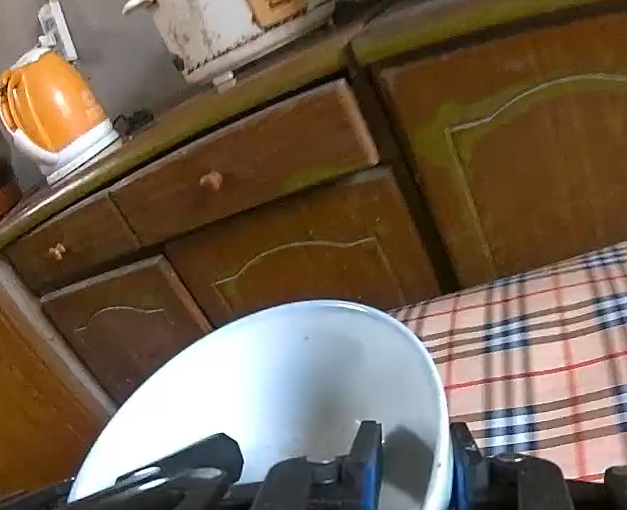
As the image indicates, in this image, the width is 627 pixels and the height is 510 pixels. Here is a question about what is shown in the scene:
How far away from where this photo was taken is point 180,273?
782 mm

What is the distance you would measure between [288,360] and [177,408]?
0.041 metres

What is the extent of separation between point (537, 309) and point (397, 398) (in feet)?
1.130

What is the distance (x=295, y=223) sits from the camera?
67.5cm

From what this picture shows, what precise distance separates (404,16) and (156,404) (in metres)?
0.470

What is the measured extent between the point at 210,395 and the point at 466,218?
0.481 meters

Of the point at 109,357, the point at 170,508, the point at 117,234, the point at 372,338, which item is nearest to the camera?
the point at 170,508

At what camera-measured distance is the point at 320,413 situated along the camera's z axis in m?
0.163

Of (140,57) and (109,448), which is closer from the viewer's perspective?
(109,448)

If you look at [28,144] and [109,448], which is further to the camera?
[28,144]

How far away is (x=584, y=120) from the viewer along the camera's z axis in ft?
1.593

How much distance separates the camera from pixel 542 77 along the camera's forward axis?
1.565ft

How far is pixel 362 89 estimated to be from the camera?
54.8 cm

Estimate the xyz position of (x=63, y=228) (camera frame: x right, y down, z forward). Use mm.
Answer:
(-404, -50, 788)

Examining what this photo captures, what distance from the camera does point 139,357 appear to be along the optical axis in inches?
36.56

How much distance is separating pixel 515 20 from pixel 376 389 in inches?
17.50

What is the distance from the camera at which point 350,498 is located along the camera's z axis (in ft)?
0.291

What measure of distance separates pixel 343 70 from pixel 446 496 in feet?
1.670

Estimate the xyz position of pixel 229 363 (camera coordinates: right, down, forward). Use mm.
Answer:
(-28, 35, 171)

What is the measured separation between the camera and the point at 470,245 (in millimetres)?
613

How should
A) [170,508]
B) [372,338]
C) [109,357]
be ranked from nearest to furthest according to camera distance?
[170,508] < [372,338] < [109,357]

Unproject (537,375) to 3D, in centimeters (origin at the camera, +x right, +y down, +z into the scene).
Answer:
(17.2, 9.2, 37.8)

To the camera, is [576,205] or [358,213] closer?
[576,205]
